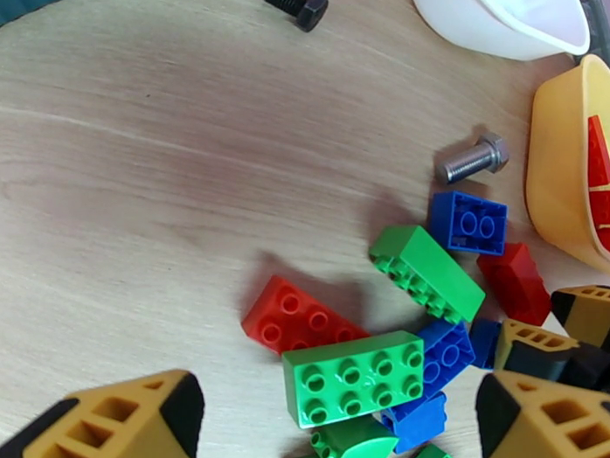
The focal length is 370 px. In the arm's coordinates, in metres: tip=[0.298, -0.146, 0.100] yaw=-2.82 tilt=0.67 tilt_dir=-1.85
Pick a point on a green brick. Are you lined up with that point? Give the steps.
Green brick: at (351, 374)
Spot straight below the gripper: (275, 332)
Gap right in the picture ≈ 0.027 m
Gap up in the picture ≈ -0.016 m
Picture right, in the arm's axes = (cos(yaw), sin(yaw)) = (cos(-2.82), sin(-2.82)) = (-0.949, -0.316)
Picture up, in the arm's axes = (-sin(yaw), cos(yaw)) = (0.316, -0.949)
Move = gap right × picture right + gap up × picture up = 0.027 × (-0.949, -0.316) + (-0.016) × (0.316, -0.949) = (-0.031, 0.007) m
New position = tip + move = (0.298, -0.146) + (-0.031, 0.007) = (0.267, -0.139) m
Distance to move = √((-0.031)² + 0.007²) = 0.032 m
Lined up (within 0.02 m)? 0.032 ≥ 0.02, so no
